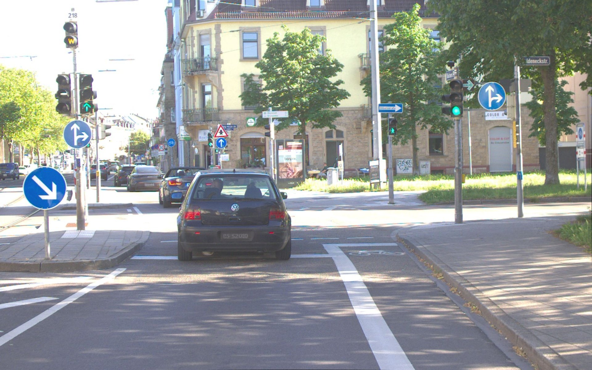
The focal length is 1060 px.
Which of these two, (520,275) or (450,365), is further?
(520,275)

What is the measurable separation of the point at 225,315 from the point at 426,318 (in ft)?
6.48

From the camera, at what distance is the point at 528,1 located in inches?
738

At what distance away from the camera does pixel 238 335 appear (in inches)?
364

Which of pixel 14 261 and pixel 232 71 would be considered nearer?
pixel 14 261

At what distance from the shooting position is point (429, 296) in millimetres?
11989

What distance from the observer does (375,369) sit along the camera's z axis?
784 centimetres

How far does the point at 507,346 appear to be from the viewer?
28.8 feet

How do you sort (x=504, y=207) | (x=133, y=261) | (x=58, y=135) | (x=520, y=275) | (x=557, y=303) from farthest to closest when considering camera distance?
(x=504, y=207) > (x=58, y=135) > (x=133, y=261) > (x=520, y=275) > (x=557, y=303)

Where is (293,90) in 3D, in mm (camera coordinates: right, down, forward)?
(-58, -5179, 60707)

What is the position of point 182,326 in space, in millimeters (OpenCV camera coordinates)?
(-1019, 1325, 9671)

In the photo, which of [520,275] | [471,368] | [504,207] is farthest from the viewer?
[504,207]

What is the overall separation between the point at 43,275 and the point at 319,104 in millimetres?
47669

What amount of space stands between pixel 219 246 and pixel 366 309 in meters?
4.45

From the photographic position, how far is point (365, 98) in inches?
2943

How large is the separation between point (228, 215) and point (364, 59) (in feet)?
199

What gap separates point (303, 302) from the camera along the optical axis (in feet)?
37.1

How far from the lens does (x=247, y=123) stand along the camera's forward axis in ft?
206

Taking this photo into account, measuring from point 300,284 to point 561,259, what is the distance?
367 centimetres

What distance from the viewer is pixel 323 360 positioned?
26.7 ft

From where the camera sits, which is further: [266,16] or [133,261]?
[266,16]

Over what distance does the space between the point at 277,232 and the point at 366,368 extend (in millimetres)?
7125

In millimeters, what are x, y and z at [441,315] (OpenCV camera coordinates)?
(1462, 1324, 10475)
